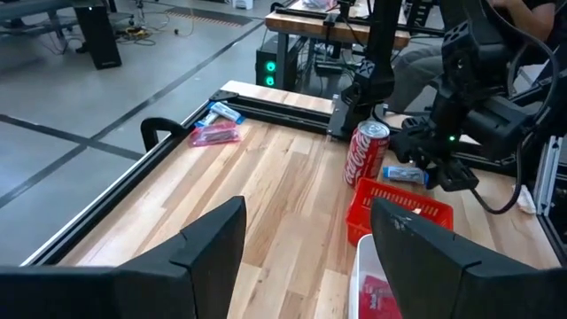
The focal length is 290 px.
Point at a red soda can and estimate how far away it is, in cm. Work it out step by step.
Pixel: (370, 136)
Endpoints: (349, 150), (383, 158)
Apparent size = sqrt((383 - 349)**2 + (158 - 150)**2) = 35 px
True size ~ 6.0 cm
Distance = focal length * true size / apparent size = 290 * 6.0 / 35 = 49.7 cm
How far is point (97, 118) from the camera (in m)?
2.268
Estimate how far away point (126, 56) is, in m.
3.277
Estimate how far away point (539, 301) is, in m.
0.045
